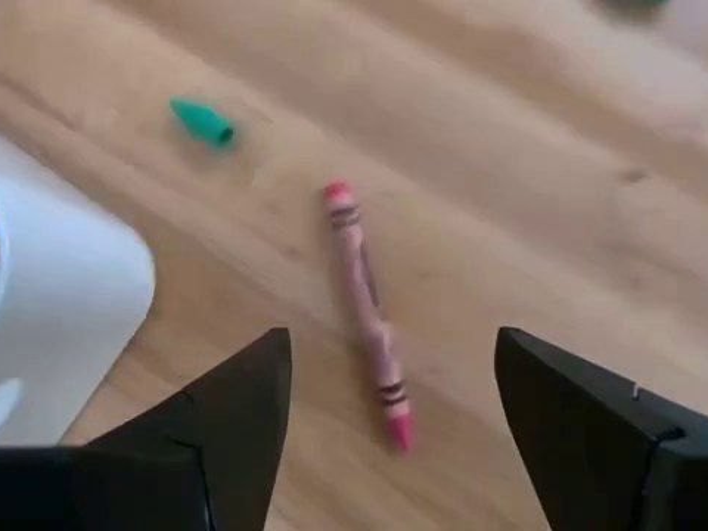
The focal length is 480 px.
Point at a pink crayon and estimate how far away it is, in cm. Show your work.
Location: (338, 192)
Endpoints: (335, 184), (408, 448)
Apparent size = √((408 − 335)² + (448 − 184)²) = 274 px
Actual size ≈ 9.3 cm
Depth = focal length × actual size / apparent size = 480 × 9.3 / 274 = 16.3 cm
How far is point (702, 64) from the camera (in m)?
0.164
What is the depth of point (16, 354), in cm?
10.2
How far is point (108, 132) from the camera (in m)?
0.173
